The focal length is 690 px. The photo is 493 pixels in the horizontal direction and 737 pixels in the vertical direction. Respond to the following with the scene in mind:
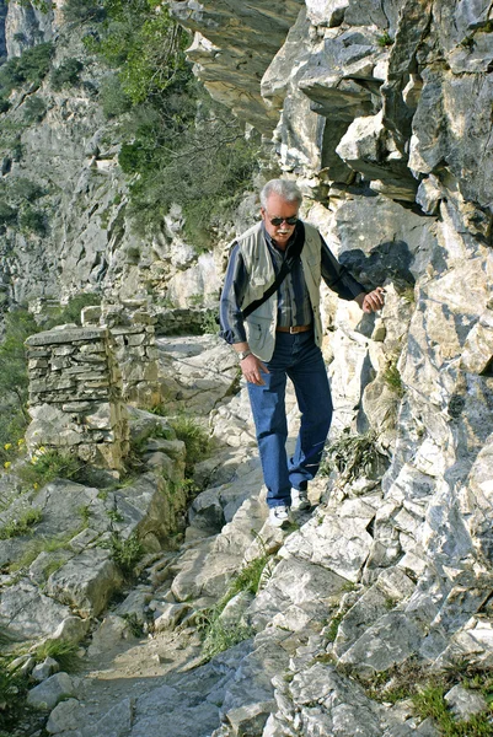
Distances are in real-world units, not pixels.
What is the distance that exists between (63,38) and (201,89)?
26.4 m

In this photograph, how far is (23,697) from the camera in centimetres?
402

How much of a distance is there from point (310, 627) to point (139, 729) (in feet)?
3.29

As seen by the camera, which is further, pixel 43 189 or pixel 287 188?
pixel 43 189

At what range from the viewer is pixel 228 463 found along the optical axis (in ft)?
26.5

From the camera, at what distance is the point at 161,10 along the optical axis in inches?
504

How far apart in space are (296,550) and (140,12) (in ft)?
49.6

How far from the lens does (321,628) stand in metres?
3.58

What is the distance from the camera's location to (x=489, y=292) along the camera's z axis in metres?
3.52

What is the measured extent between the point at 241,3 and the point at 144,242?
57.3ft

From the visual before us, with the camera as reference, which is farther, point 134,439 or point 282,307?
point 134,439

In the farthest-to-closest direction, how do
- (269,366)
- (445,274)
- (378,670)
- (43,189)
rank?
(43,189) → (269,366) → (445,274) → (378,670)

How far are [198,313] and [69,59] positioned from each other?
102 ft

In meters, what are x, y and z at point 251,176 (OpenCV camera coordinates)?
(0.13, -5.22, 18.75)

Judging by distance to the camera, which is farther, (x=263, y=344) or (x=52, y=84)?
(x=52, y=84)

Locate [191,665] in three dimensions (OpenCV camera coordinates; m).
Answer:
(-0.34, 1.81, 4.20)

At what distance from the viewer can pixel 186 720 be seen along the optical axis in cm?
344

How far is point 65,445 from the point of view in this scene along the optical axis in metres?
6.89

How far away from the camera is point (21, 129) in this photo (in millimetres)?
41625

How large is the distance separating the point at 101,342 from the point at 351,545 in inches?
149

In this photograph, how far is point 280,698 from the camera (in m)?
3.06

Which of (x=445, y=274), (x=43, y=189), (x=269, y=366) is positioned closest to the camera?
(x=445, y=274)

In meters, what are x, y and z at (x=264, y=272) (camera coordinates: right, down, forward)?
(0.12, -0.62, 4.41)
